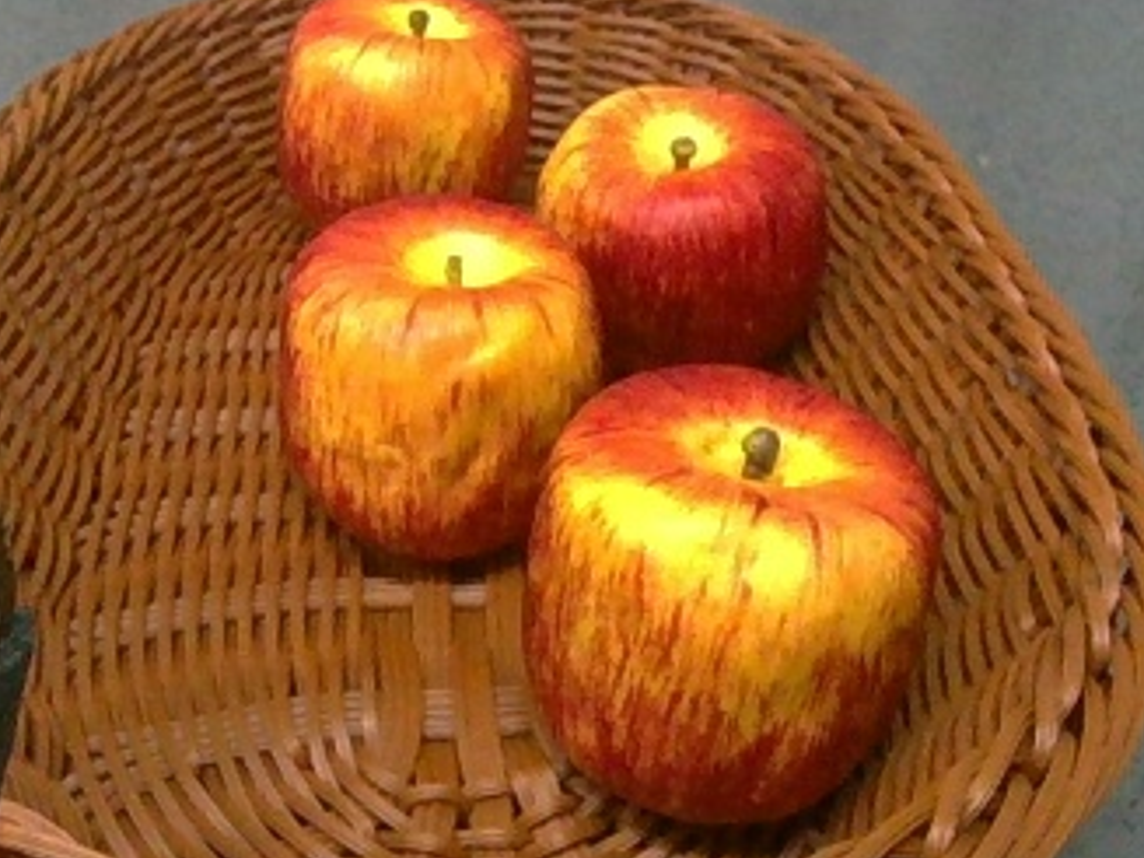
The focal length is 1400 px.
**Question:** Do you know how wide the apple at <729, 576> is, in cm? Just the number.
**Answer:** 6.3

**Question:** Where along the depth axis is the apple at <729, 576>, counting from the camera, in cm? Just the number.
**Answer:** 20.3

